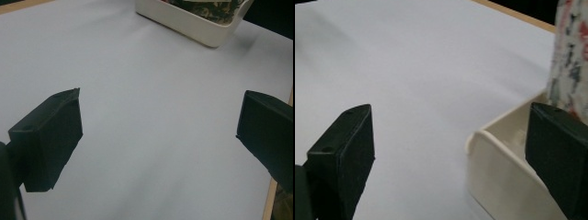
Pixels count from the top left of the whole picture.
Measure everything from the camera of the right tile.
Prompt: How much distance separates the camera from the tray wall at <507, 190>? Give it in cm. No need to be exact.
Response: 17 cm

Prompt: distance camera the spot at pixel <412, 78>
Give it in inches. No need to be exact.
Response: 14 in

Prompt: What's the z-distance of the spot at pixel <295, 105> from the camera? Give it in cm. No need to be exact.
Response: 30 cm

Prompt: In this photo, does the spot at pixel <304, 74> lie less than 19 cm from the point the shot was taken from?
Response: No

